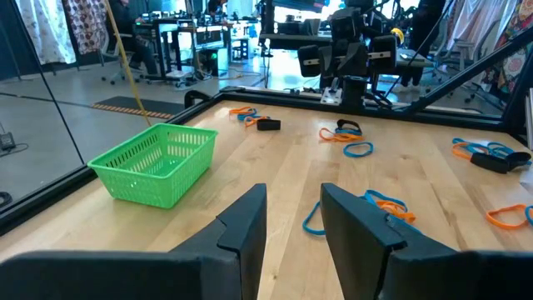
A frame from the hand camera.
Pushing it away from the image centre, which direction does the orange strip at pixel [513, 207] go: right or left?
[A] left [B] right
B
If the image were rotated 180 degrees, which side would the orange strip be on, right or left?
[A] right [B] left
B
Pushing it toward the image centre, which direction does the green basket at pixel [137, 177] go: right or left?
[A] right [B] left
A
